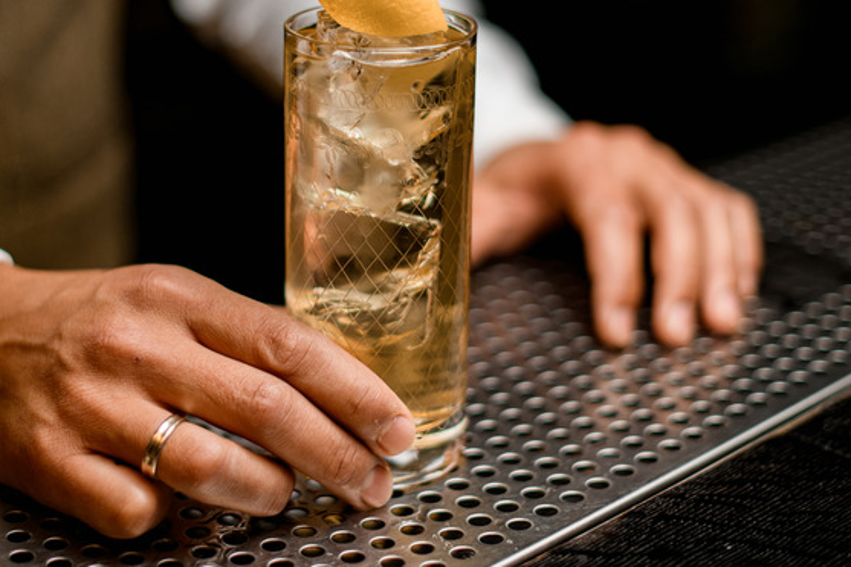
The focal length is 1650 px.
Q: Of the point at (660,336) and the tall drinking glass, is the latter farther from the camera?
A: nope
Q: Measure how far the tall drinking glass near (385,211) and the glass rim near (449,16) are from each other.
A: About 2.9 inches.
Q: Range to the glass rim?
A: 21.8 inches.
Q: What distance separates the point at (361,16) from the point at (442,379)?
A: Just about 4.9 inches.
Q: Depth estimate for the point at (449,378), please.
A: Its depth is about 21.9 inches.
